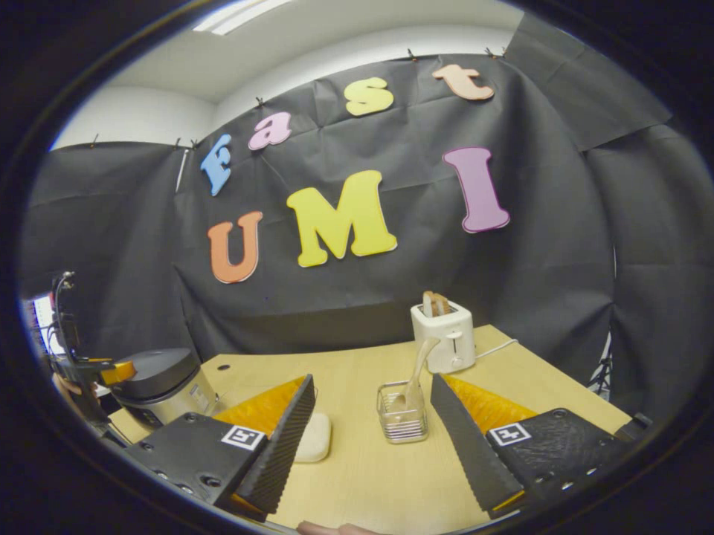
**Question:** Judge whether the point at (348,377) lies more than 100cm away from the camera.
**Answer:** No

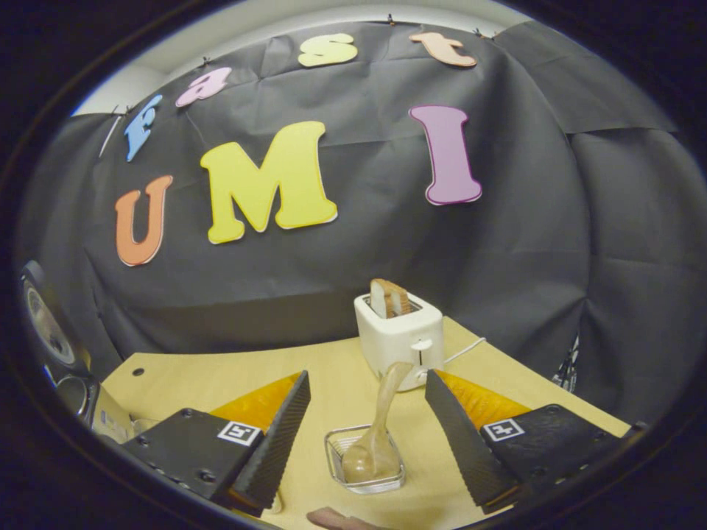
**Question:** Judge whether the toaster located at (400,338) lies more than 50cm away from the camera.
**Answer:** No

